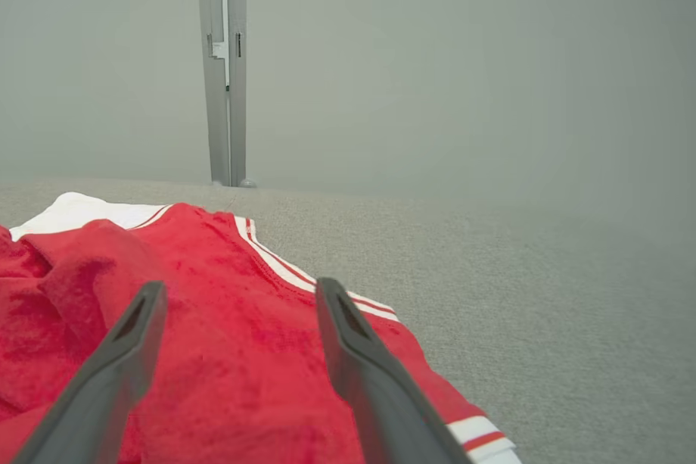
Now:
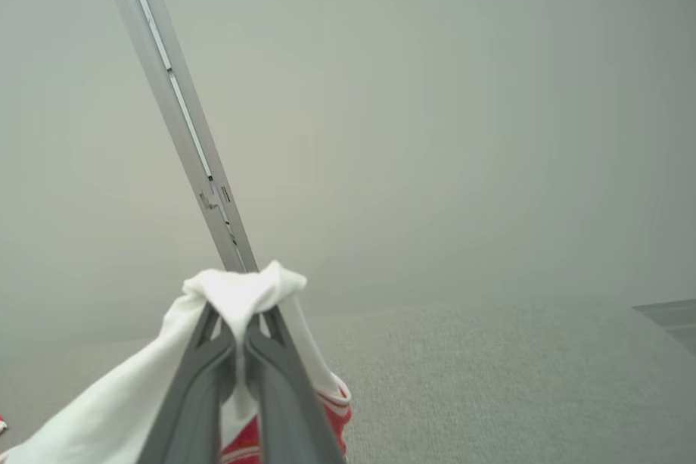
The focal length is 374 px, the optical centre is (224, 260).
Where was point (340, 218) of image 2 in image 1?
[353, 113]
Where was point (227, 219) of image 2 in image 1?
[229, 82]
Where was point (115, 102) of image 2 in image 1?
out of view
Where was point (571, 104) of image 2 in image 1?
[618, 52]
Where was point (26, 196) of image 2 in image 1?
out of view
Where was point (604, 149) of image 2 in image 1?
[625, 110]
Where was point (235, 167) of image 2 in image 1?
[259, 13]
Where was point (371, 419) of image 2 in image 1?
[423, 268]
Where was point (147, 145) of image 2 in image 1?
out of view
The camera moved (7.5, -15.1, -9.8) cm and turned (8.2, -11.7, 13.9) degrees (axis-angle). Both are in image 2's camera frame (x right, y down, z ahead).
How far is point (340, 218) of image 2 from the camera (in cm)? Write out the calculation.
In image 1: (353, 113)
Lens distortion: small
With the camera's turn undone = (353, 113) rotated by (-8.2, 11.7, -13.9) degrees = (400, 126)
Shift in y = 126 − 218 = -92 px
Pixels from centre = 126 − 260 = -134 px
Depth = (focal length × move down − pixels from centre × move ahead) ÷ shift = (374 × (-15.1) − (-134) × (-9.8)) ÷ (-92) = (-5647.4 − 1313.2) ÷ (-92) = -6960.6 ÷ (-92) = 75.7 cm
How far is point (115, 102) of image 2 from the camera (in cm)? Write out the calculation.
In image 1: out of view, so can't triangulate
Estimated depth ≈ 72.9 cm
